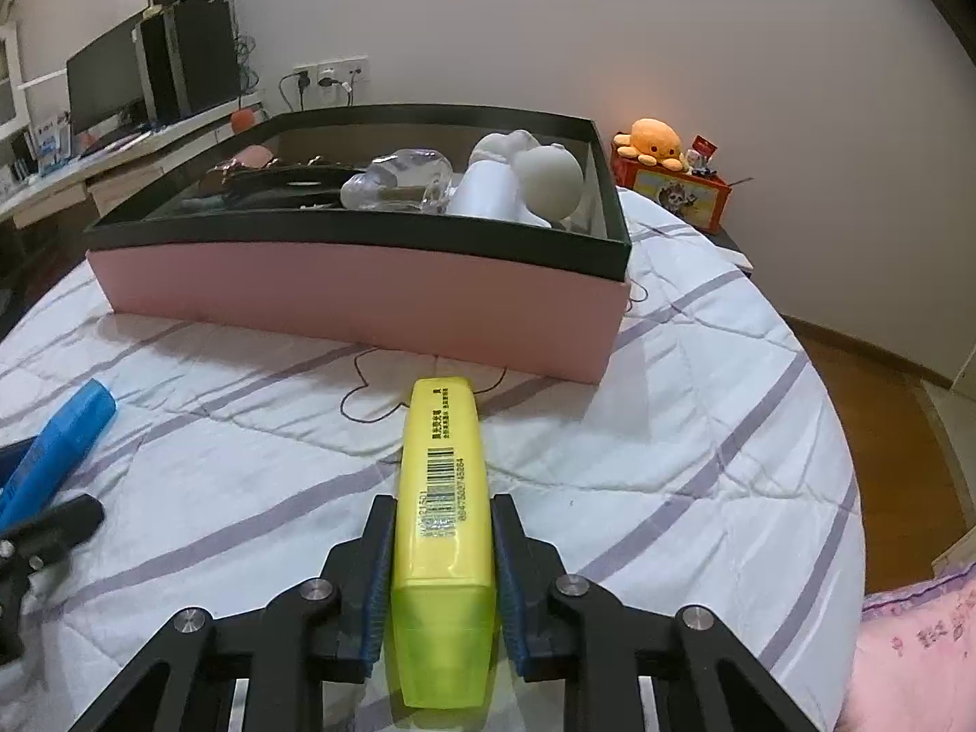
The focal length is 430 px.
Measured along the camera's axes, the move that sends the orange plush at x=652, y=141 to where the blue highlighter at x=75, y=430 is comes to 68.2 centimetres to the left, 66.7 centimetres down and 68.9 centimetres back.
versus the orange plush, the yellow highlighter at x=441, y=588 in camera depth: closer
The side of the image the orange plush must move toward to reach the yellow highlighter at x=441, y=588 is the left.
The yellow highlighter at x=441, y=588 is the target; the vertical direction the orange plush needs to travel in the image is down.
